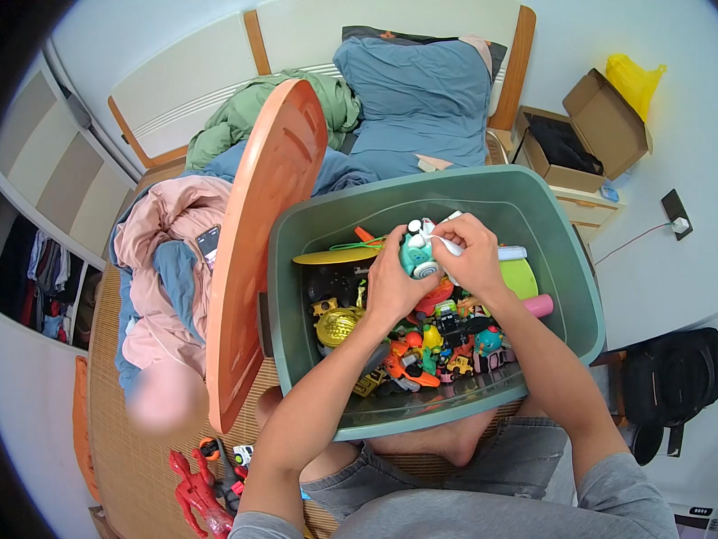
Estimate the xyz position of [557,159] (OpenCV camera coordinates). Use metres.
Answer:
(0.569, -0.336, 0.611)

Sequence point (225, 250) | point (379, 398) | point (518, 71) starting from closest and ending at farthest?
point (225, 250) → point (379, 398) → point (518, 71)

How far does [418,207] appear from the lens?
0.534m

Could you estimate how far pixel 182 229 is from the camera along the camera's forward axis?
58.5 cm

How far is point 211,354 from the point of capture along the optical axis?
0.278 meters

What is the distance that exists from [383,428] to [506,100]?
94.9cm

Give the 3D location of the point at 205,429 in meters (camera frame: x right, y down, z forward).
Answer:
(-0.456, 0.441, 0.603)

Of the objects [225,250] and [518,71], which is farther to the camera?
[518,71]

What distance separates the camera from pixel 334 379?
309 millimetres

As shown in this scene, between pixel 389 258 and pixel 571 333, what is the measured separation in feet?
1.159

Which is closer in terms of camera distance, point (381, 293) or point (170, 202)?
point (381, 293)

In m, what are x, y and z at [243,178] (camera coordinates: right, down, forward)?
(-0.113, -0.088, 0.242)

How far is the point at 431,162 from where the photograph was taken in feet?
2.140

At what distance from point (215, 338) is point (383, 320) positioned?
201 millimetres

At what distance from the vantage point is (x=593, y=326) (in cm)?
31.3

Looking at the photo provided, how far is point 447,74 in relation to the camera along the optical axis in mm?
574

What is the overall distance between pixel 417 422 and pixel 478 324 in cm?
22.0

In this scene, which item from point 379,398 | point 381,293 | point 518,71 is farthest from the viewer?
point 518,71

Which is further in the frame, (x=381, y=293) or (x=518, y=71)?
(x=518, y=71)

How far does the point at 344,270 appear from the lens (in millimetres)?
505

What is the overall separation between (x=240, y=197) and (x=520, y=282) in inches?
19.82

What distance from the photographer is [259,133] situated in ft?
0.774

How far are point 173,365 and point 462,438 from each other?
717 millimetres
